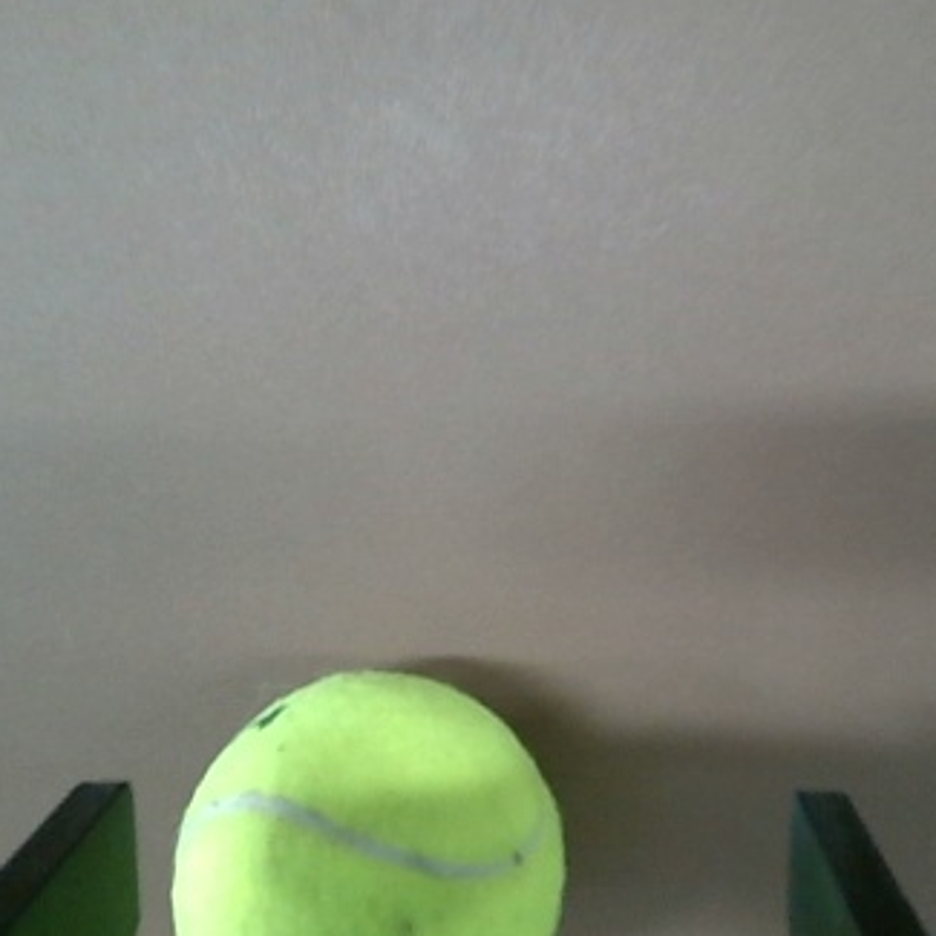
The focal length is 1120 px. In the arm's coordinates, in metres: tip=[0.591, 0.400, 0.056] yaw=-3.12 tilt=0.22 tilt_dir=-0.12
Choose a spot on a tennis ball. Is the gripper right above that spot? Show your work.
Tennis ball: at (370, 853)
Spot straight below the gripper: (505, 762)
Error right in the image ≈ -0.016 m
Error up in the image ≈ -0.007 m
Image right, in the arm's axes = (cos(yaw), sin(yaw)) = (cos(-3.12), sin(-3.12)) = (-1.000, -0.022)
Image up, in the arm's axes = (-sin(yaw), cos(yaw)) = (0.022, -1.000)
Move = error right × image right + error up × image up = -0.016 × (-1.000, -0.022) + (-0.007) × (0.022, -1.000) = (0.016, 0.007) m
Target = tip + move = (0.591, 0.400) + (0.016, 0.007) = (0.607, 0.407) m
Length of the move = √(0.016² + 0.007²) = 0.017 m
Lined up (within 0.02 m)? 0.017 < 0.02, so yes
